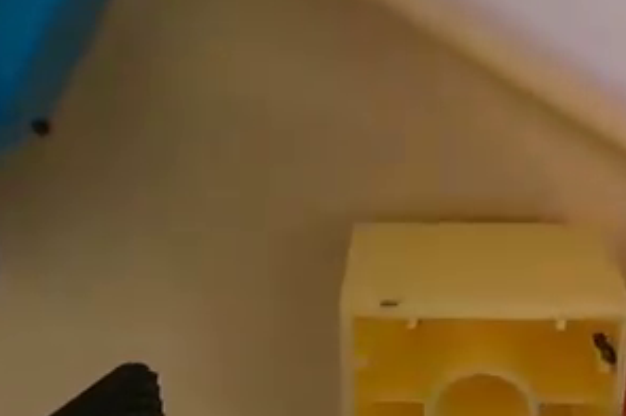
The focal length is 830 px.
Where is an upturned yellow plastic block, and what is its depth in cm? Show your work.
Pixel: (489, 270)
Edge pixels: (349, 413), (620, 413)
Apparent size = 620 - 349 = 271 px
Actual size ≈ 3.1 cm
Distance from the camera = focal length × actual size / apparent size = 830 × 3.1 / 271 = 9.5 cm
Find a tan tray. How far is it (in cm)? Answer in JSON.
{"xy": [225, 226], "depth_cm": 11.5}
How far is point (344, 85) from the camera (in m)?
0.108
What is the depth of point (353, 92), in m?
0.108
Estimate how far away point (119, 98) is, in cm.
10.9
